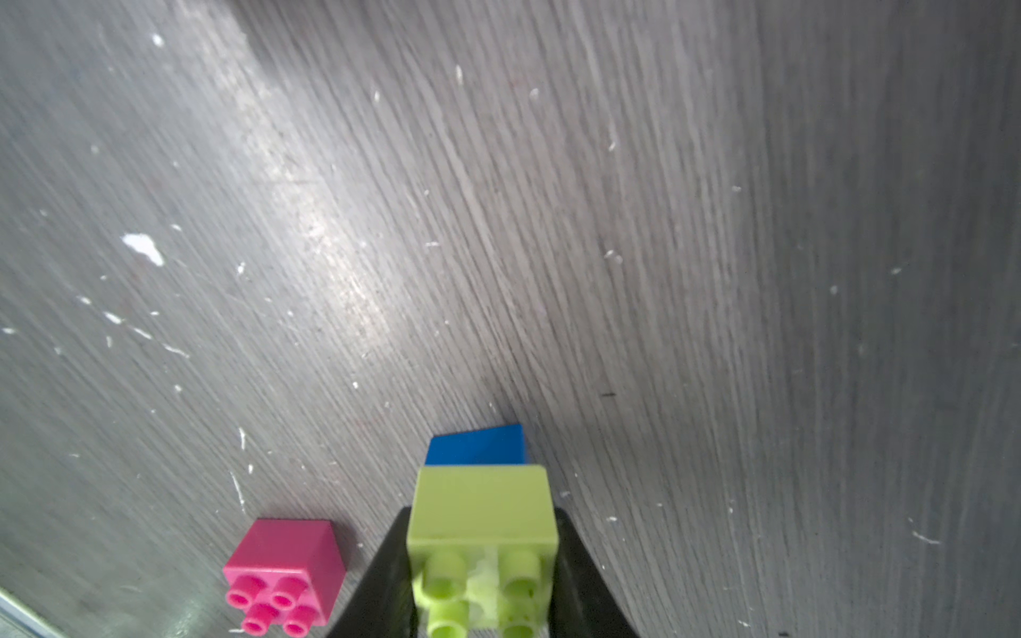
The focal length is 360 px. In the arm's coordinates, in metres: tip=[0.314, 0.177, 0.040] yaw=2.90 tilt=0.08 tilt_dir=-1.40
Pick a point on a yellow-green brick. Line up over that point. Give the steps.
Yellow-green brick: pixel (484, 526)
Going straight down, the gripper lands at: (494, 525)
Offset right in the picture ≈ -0.001 m
Offset up in the picture ≈ 0.013 m
Picture right, in the arm's axes = (cos(yaw), sin(yaw)) = (cos(2.90), sin(2.90)) = (-0.971, 0.239)
Picture up, in the arm's axes = (-sin(yaw), cos(yaw)) = (-0.239, -0.971)
Move = offset right * picture right + offset up * picture up = -0.001 * (-0.971, 0.239) + 0.013 * (-0.239, -0.971) = (-0.002, -0.013) m
Target = tip + move = (0.314, 0.177) + (-0.002, -0.013) = (0.312, 0.164) m
Length of the move = sqrt((-0.002)^2 + (-0.013)^2) = 0.013 m
Lined up before moving (within 0.02 m)? 0.013 < 0.02, so yes
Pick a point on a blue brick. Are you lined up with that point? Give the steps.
Blue brick: pixel (494, 446)
Going straight down, the gripper lands at: (494, 525)
Offset right in the picture ≈ 0.000 m
Offset up in the picture ≈ 0.005 m
Picture right, in the arm's axes = (cos(yaw), sin(yaw)) = (cos(2.90), sin(2.90)) = (-0.971, 0.239)
Picture up, in the arm's axes = (-sin(yaw), cos(yaw)) = (-0.239, -0.971)
Move = offset right * picture right + offset up * picture up = 0.000 * (-0.971, 0.239) + 0.005 * (-0.239, -0.971) = (-0.001, -0.005) m
Target = tip + move = (0.314, 0.177) + (-0.001, -0.005) = (0.313, 0.172) m
Length of the move = sqrt((-0.001)^2 + (-0.005)^2) = 0.005 m
Lined up (within 0.02 m)? 0.005 < 0.02, so yes
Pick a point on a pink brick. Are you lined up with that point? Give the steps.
Pink brick: pixel (285, 570)
Going straight down, the gripper lands at: (494, 525)
Offset right in the picture ≈ -0.074 m
Offset up in the picture ≈ -0.043 m
Picture right, in the arm's axes = (cos(yaw), sin(yaw)) = (cos(2.90), sin(2.90)) = (-0.971, 0.239)
Picture up, in the arm's axes = (-sin(yaw), cos(yaw)) = (-0.239, -0.971)
Move = offset right * picture right + offset up * picture up = -0.074 * (-0.971, 0.239) + (-0.043) * (-0.239, -0.971) = (0.082, 0.024) m
Target = tip + move = (0.314, 0.177) + (0.082, 0.024) = (0.396, 0.201) m
Length of the move = sqrt(0.082^2 + 0.024^2) = 0.085 m
Lined up (within 0.02 m)? 0.085 >= 0.02, so no
